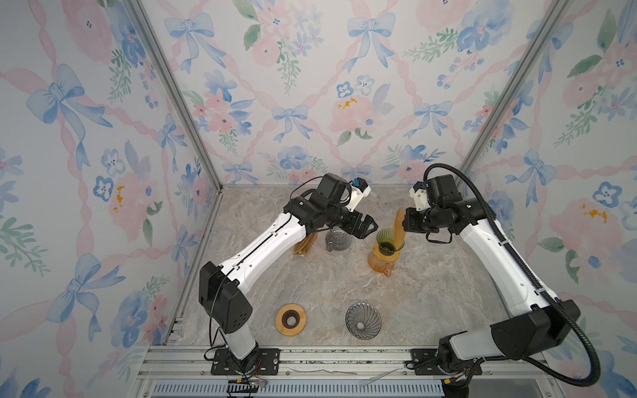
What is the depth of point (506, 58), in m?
0.847
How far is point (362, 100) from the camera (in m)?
0.961
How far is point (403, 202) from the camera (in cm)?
118.6
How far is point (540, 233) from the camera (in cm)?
79.4
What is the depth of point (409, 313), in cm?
85.8
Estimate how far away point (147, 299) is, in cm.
76.6
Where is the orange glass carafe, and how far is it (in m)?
(381, 263), 0.882 m
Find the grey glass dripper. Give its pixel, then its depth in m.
(363, 321), 0.814 m
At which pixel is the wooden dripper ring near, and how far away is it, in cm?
(291, 319), 83.6 cm
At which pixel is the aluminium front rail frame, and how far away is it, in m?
(305, 372), 0.741 m
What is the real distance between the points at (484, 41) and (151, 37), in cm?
105.1
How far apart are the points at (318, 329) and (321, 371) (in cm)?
11.9
